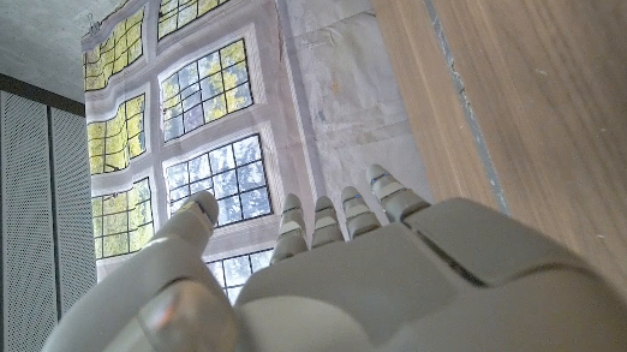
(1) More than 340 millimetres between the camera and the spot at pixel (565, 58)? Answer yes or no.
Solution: No
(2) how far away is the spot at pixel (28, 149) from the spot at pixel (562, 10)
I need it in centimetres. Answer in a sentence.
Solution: A string stretched from the spot at pixel (562, 10) to the spot at pixel (28, 149) would measure 166 centimetres.
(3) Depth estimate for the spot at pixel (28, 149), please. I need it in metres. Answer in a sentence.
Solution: The camera sees the spot at pixel (28, 149) at a depth of 1.06 metres.
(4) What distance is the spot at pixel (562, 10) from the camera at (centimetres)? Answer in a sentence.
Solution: Measured from the camera, the spot at pixel (562, 10) is 14 centimetres away.
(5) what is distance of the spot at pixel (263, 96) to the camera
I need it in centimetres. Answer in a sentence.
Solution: The spot at pixel (263, 96) is at a depth of 60 centimetres.
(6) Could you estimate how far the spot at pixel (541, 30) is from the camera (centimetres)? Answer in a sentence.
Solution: The z-distance from the camera to the spot at pixel (541, 30) is 15 centimetres.
